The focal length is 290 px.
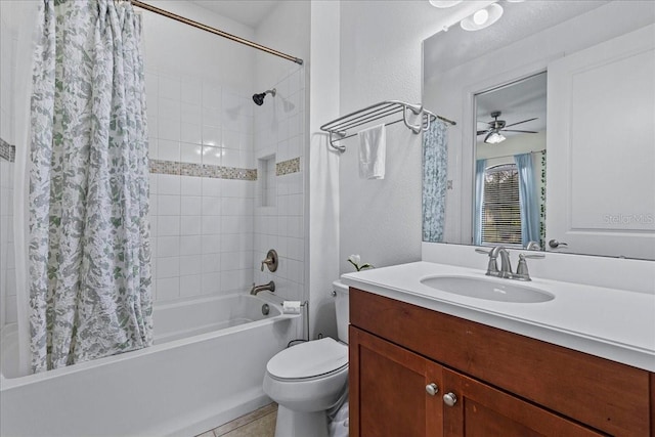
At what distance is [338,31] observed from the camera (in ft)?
6.70

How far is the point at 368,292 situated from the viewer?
39.8 inches

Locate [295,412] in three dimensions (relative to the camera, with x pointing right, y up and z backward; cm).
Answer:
(-14, -86, -131)

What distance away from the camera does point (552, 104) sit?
104 cm

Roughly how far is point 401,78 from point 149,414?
211cm

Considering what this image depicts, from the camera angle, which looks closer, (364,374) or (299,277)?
(364,374)

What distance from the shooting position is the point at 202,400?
4.97 ft

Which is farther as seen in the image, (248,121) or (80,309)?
(248,121)

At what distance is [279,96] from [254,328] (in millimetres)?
1732

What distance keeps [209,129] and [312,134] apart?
1061 millimetres

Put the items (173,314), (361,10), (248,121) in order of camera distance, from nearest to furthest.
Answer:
(361,10)
(173,314)
(248,121)

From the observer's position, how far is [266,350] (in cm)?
174

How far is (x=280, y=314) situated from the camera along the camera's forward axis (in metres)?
1.95

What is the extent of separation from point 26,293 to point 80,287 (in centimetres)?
18

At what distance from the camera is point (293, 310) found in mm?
1815

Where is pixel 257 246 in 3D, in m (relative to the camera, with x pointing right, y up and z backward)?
(-0.64, -0.25, -2.67)

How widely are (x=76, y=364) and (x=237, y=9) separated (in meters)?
2.66

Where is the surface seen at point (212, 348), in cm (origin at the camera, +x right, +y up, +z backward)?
(-60, -68, -154)

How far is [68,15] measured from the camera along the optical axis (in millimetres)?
1340

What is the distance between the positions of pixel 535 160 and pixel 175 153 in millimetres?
2341

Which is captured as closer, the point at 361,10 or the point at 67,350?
the point at 67,350

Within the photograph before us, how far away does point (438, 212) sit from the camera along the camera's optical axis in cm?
142

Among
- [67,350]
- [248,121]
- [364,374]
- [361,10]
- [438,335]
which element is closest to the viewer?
[438,335]
